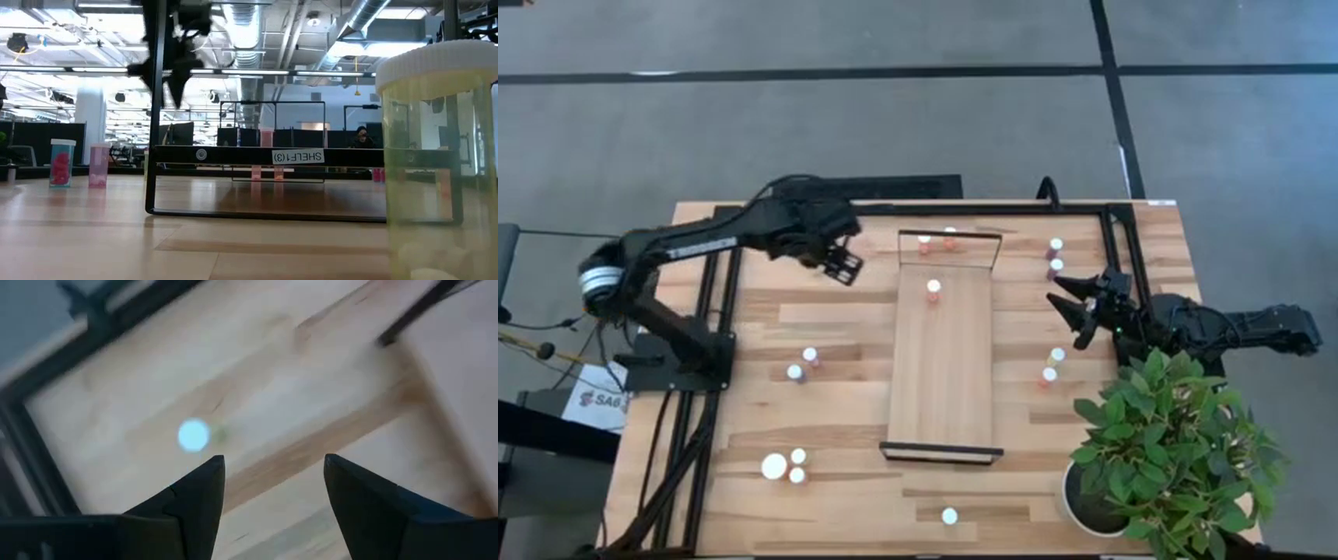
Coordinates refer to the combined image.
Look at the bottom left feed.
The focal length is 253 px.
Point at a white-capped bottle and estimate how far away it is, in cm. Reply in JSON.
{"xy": [194, 436], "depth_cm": 20.2}
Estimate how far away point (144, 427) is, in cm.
27.3
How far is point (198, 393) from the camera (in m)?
0.266
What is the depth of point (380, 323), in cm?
24.4
